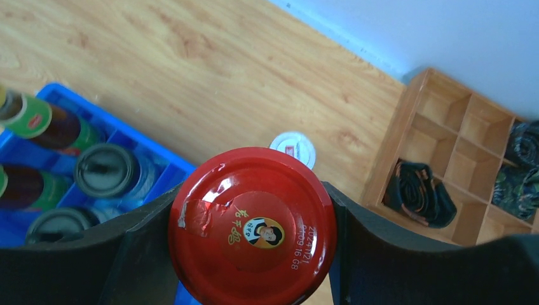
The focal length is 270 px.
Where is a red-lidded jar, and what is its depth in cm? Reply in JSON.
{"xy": [253, 227], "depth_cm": 10.1}
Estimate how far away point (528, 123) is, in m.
0.452
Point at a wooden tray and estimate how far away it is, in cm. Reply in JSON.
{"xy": [448, 133], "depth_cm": 45.1}
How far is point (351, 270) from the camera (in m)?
0.085
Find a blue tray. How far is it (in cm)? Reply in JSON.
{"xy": [21, 152], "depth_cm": 33.7}
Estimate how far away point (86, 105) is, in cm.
33.1
